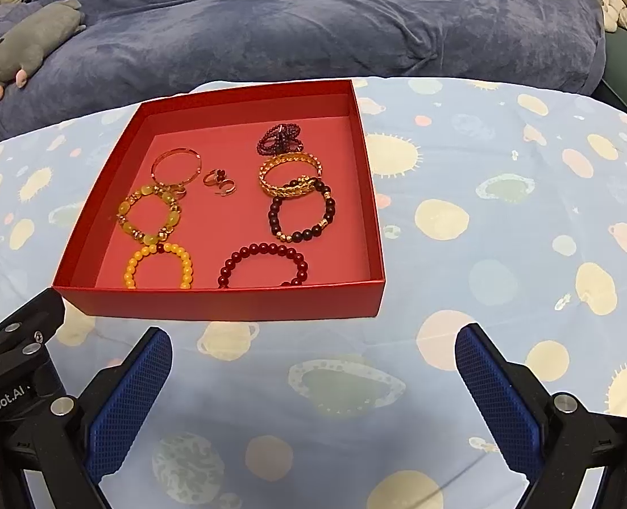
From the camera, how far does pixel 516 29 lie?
687 mm

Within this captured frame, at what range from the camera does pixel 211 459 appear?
192mm

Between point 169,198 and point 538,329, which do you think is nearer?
point 538,329

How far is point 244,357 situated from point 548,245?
265 mm

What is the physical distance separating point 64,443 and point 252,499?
0.17 meters

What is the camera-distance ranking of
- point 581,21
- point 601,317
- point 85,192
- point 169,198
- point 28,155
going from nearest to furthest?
point 601,317, point 169,198, point 85,192, point 28,155, point 581,21

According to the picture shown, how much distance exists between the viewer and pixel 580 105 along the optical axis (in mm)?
386

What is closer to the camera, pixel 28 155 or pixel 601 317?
pixel 601 317

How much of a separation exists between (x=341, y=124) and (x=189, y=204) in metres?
0.18

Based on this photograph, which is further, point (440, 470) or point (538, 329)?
point (538, 329)

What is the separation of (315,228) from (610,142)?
429 mm

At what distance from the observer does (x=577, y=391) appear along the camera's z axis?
189 millimetres

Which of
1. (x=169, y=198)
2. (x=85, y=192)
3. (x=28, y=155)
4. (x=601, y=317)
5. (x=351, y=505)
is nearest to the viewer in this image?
(x=351, y=505)

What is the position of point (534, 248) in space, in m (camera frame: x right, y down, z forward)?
(0.189, -0.003, 0.259)

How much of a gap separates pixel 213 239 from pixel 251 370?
117mm

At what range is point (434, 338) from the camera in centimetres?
22.8

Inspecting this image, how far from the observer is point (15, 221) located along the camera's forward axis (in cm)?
32.3

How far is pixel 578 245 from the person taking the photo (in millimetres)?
256

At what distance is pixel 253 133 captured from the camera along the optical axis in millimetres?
364

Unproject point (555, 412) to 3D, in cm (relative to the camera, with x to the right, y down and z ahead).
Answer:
(5.2, 3.5, 5.7)

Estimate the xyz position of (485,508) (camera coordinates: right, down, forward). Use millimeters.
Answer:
(105, 160, 157)

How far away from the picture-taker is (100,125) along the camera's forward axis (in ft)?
1.37

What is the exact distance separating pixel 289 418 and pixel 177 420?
76 millimetres
